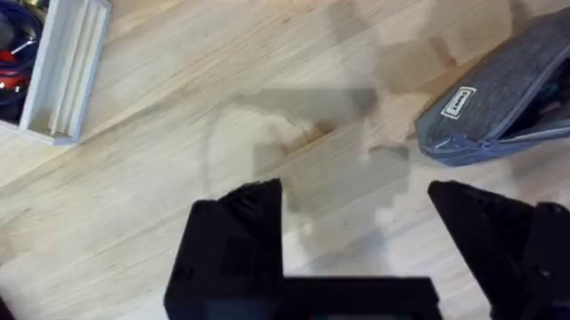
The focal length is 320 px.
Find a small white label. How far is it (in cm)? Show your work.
Pixel: (458, 102)
Opposite edges: (448, 116), (468, 87)
Size in pixels = sqrt((468 - 448)^2 + (116 - 87)^2) = 35 px
Actual size ≈ 3.7 cm
Distance = focal length * actual size / size in pixels = 320 * 3.7 / 35 = 33.8 cm
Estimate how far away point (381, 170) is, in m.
0.406
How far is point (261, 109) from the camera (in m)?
0.406
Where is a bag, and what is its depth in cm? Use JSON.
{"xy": [501, 112], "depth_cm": 30.7}
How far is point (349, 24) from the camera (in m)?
0.391
